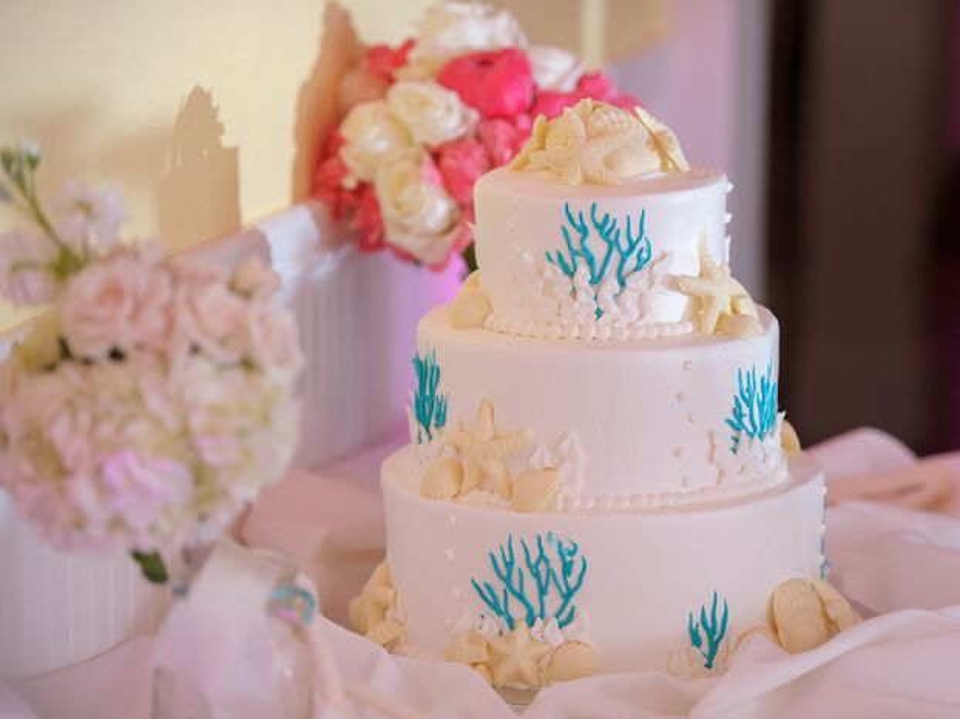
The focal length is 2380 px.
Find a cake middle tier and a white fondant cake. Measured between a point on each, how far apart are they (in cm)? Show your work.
Cake middle tier: pixel (605, 412), depth: about 164.7 cm
White fondant cake: pixel (594, 431), depth: about 165.0 cm
Difference in the image plane: about 1.5 cm
Depth difference = 165.0 - 164.7 = 0.3 cm
Distance = sqrt(difference in the image plane^2 + depth difference^2) = sqrt(1.5^2 + 0.3^2) = 1.5 cm
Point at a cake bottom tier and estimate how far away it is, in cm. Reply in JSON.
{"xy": [594, 579], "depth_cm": 165.2}
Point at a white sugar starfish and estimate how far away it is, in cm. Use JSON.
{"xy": [488, 452], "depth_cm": 165.9}
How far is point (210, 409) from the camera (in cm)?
129.0
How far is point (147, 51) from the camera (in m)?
1.745
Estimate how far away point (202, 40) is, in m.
1.830
